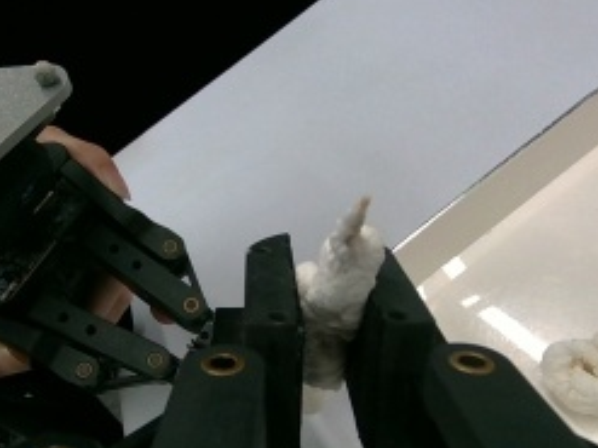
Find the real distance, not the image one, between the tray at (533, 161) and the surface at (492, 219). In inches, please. Roughly 1.0 in in a straight line.
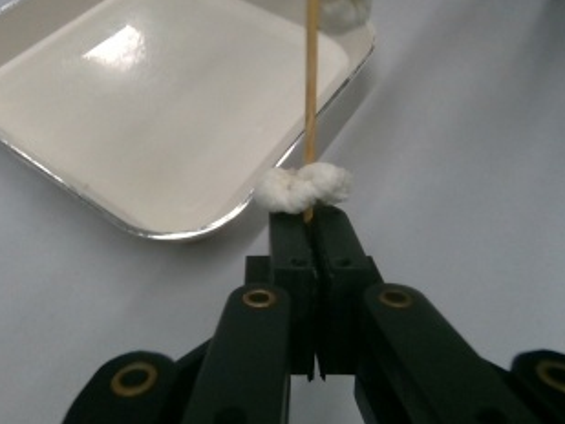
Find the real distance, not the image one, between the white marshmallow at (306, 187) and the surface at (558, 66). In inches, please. Roughly 7.3 in in a straight line.
